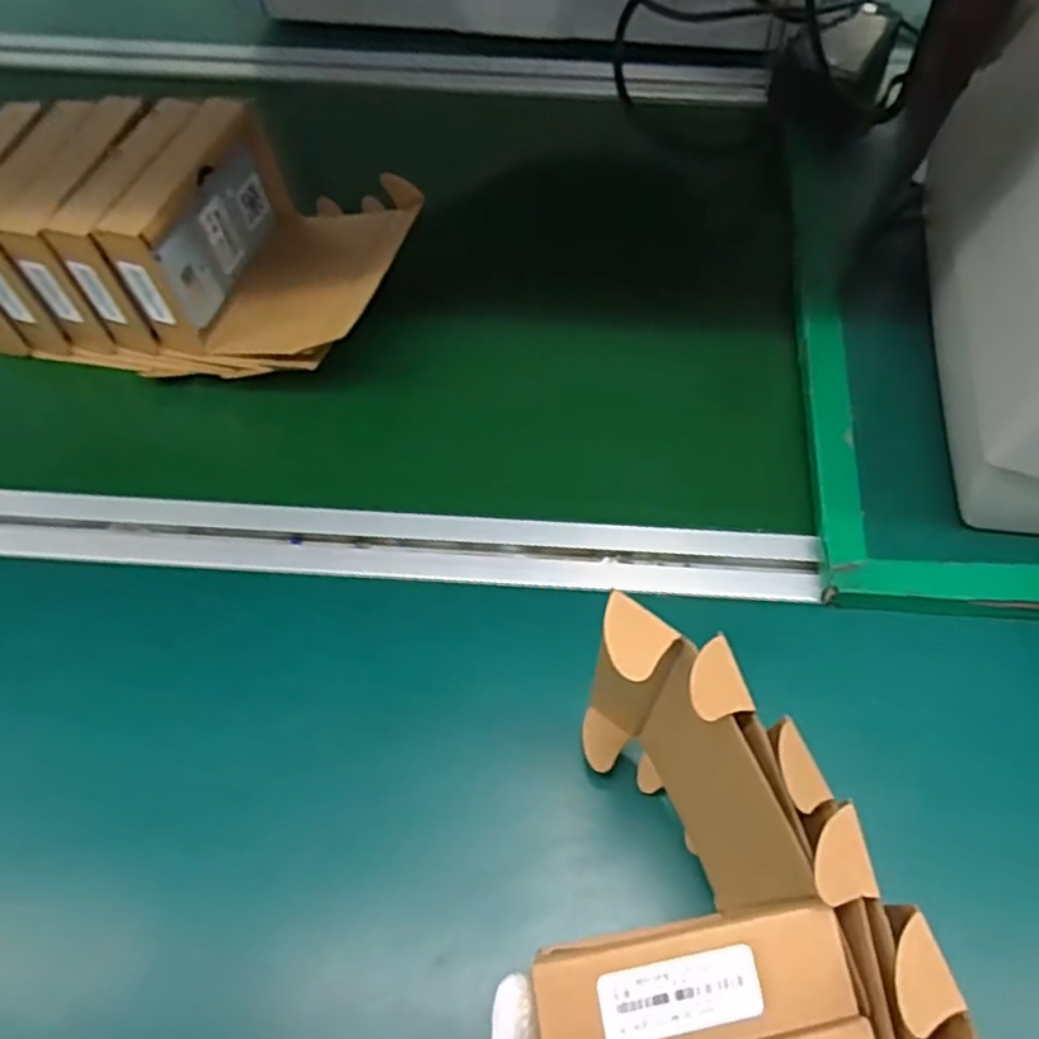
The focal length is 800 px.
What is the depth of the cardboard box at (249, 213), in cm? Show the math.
Endpoints: (131, 186), (368, 305)
True span ≈ 15.3 cm
Span in the image = sqrt((368 - 131)^2 + (305 - 186)^2) = 265 px
Distance from the camera = focal length * true span / span in the image = 800 * 15.3 / 265 = 46.2 cm
